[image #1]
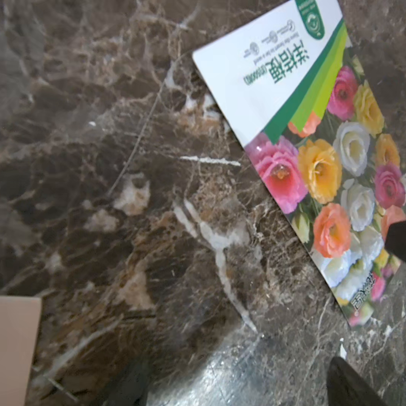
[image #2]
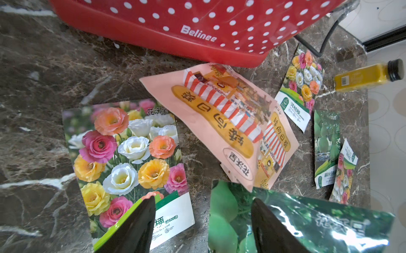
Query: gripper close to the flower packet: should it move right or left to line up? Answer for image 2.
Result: Left
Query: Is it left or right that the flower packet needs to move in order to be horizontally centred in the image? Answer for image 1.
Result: Left
